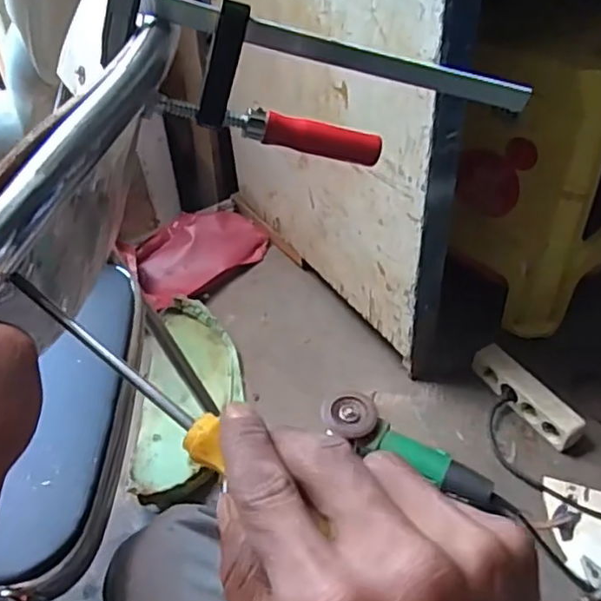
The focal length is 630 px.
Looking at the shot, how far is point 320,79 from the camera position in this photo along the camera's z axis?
37.28 inches

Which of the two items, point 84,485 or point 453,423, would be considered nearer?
point 84,485

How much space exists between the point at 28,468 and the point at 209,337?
2.191ft

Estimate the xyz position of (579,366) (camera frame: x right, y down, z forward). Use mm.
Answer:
(488, 114, 1129)

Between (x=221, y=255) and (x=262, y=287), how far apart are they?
0.411 ft

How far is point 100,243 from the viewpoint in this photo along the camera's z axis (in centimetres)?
37.5

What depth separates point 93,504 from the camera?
511mm

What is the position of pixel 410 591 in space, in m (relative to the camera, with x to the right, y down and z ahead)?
(0.030, 0.080, 0.176)

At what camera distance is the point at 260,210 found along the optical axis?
135.0 cm

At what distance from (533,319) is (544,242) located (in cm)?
15.8

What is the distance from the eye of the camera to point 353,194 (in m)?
0.986

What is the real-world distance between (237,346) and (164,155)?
1.932 ft

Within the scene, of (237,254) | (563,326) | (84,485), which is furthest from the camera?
(237,254)

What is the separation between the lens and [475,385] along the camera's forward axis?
110.2 cm

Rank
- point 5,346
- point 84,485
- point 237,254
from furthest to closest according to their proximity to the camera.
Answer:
point 237,254 → point 84,485 → point 5,346

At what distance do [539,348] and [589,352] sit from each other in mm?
85

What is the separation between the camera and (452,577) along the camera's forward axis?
0.178 m

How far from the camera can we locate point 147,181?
1.503m

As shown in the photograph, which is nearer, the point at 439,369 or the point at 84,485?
the point at 84,485

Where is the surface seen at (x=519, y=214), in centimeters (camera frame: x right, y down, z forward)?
(35.5, -14.1, 104.0)

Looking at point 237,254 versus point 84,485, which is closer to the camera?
point 84,485

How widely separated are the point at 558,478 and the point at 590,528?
7.8 cm

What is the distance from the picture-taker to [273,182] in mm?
1263
